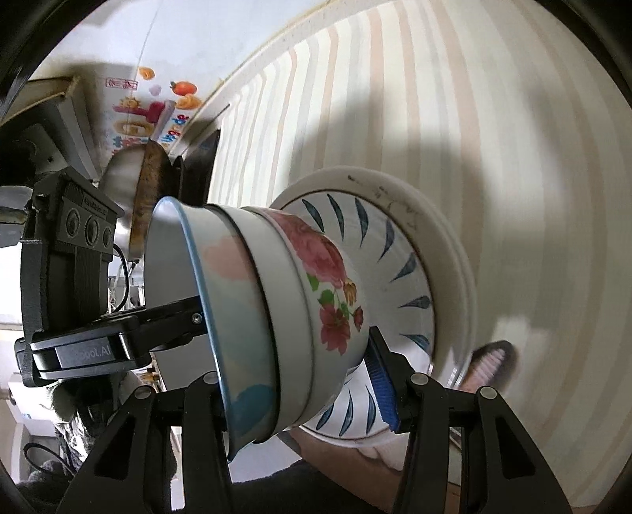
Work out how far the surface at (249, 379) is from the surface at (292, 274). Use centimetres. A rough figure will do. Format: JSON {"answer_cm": 4}
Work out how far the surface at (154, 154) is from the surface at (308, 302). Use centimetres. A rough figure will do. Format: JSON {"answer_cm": 51}
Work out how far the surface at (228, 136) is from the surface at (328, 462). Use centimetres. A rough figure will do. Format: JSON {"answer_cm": 52}
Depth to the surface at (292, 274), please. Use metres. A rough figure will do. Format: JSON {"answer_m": 0.08}
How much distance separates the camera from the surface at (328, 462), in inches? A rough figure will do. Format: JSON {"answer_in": 8}
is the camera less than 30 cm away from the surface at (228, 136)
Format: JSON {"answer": false}
